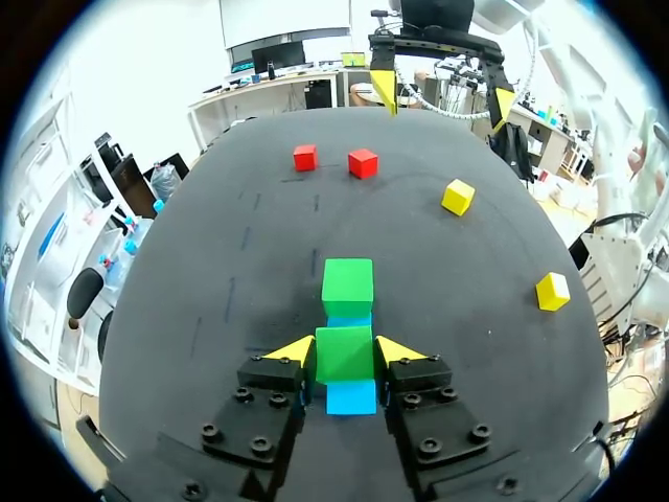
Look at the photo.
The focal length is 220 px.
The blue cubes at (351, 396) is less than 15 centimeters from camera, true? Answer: Yes.
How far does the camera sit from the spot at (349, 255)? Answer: 22.0 centimeters.
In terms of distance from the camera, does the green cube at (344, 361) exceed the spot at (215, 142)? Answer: No.
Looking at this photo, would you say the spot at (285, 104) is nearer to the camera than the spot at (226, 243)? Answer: No.
